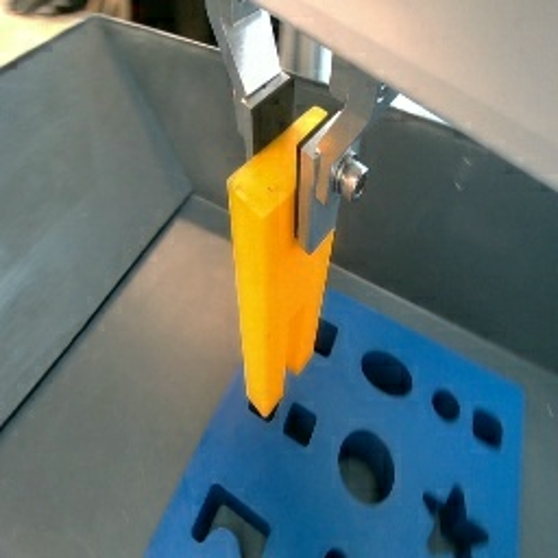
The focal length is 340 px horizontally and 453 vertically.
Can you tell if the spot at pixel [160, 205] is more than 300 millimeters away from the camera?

yes

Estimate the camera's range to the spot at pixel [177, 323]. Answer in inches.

It's 15.1 inches away.

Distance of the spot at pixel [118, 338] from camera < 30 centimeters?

no

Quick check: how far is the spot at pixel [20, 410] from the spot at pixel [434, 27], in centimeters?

Around 41.1 centimeters, point to point.

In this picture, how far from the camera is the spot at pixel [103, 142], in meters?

About 0.417 meters from the camera.

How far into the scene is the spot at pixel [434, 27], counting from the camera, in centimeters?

Estimated at 6.3 centimeters.

